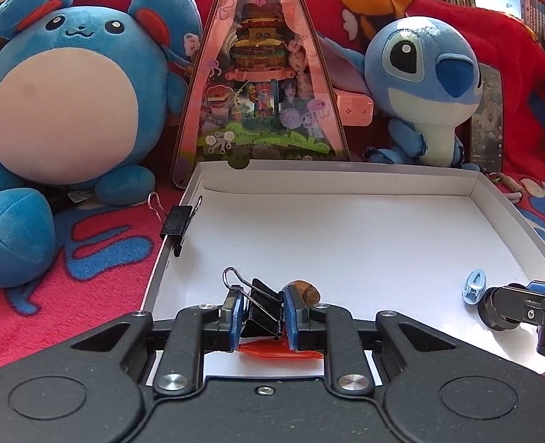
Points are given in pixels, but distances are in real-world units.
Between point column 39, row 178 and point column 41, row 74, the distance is 3.7 inches.
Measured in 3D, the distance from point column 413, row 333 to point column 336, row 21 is 13.9 inches.
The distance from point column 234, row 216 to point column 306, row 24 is 6.7 inches.
